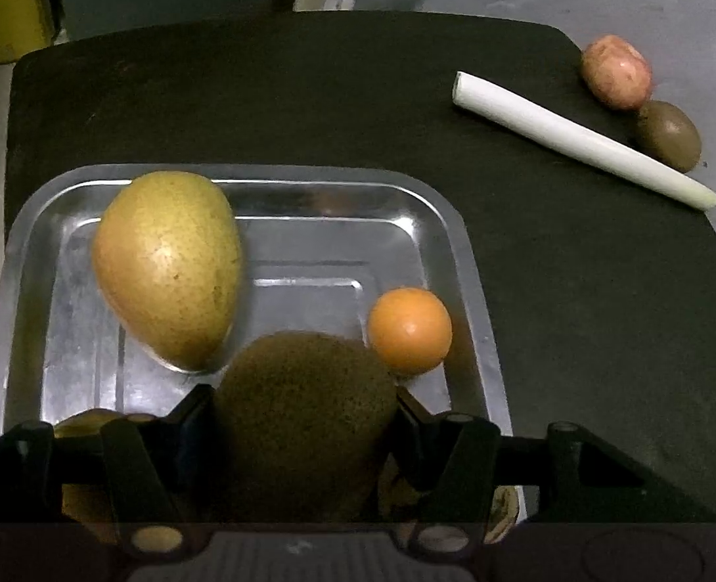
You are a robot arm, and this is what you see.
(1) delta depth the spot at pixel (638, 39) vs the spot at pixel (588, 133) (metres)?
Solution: 0.055 m
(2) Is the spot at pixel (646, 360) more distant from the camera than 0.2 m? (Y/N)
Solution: Y
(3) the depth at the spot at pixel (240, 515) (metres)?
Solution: 0.116 m
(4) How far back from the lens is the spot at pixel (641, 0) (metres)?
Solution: 0.319 m
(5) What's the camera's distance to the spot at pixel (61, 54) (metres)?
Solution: 0.236 m
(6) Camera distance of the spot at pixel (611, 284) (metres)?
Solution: 0.262 m
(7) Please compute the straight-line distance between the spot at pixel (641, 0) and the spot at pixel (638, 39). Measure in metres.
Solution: 0.037 m
